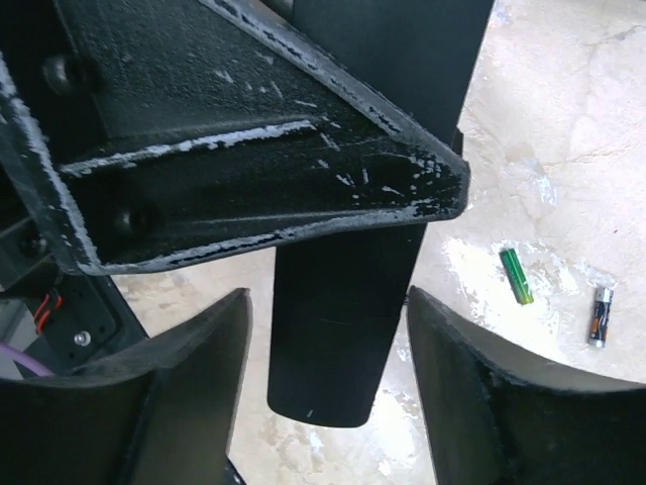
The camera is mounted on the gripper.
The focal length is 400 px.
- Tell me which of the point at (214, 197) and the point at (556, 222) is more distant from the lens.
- the point at (556, 222)
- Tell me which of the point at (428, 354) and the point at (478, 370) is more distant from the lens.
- the point at (428, 354)
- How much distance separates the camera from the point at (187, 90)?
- about 7.6 centimetres
